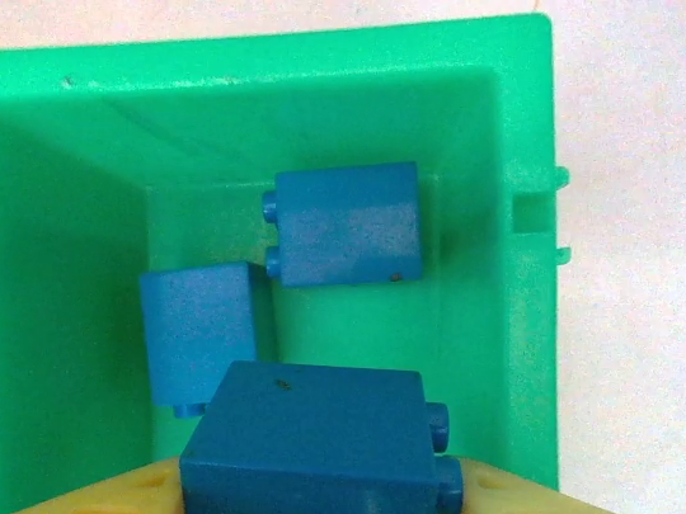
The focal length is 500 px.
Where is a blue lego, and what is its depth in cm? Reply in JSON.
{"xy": [347, 221], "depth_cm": 13.4}
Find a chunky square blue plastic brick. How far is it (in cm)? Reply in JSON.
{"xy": [208, 314], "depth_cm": 13.9}
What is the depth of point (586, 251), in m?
0.16
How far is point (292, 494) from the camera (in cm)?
7.3
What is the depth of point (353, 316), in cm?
16.6
